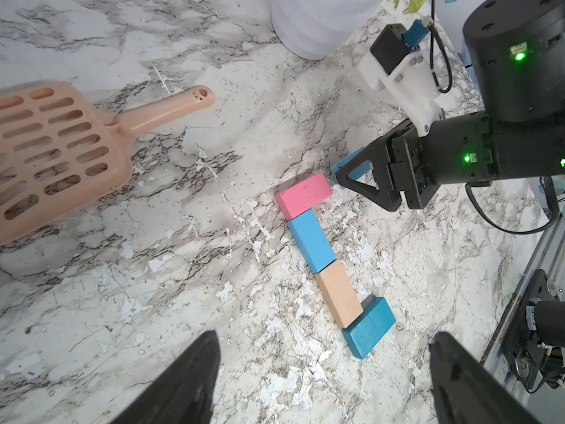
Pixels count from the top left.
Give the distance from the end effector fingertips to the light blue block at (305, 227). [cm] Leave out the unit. 18.8
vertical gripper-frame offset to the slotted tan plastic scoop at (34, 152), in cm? 2.5 up
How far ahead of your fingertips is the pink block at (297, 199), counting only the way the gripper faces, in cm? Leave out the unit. 19.0
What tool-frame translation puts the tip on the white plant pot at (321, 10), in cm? 0.2 left / 11.9 up / 27.6 forward
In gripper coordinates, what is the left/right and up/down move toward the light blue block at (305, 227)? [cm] 1.9 left / 7.3 down
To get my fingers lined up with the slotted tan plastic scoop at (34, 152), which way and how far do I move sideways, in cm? 20.3 left
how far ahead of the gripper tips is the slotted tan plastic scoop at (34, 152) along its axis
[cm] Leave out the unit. 11.7
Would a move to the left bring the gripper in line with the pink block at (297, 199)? yes
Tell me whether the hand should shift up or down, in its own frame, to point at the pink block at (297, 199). down
